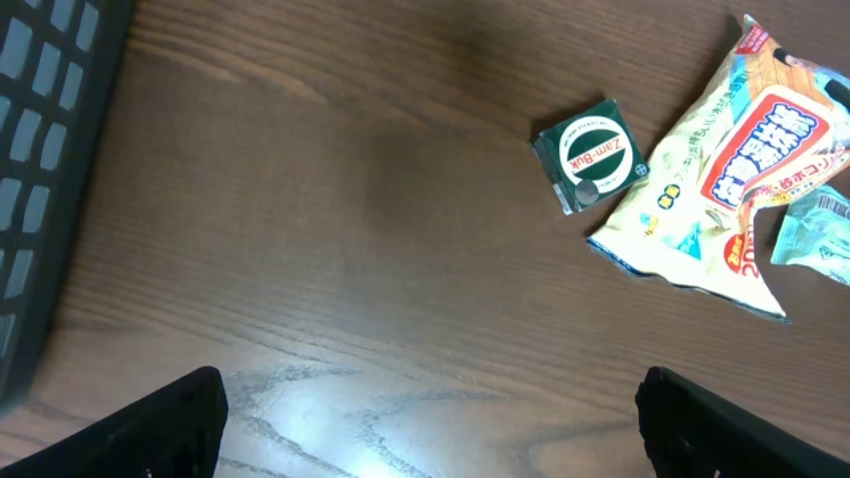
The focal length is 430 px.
Left or right of the claw is the snack bag seen at (751, 150)?
A: right
B: left
A

lateral offset of the teal packet seen at (813, 243) from the gripper fingers?
A: right 30.9 cm
B: left 30.9 cm
A

how far do the fingers have to go forward to get to the snack bag seen at (751, 150)
A: 21.7 cm
B: 39.8 cm
A

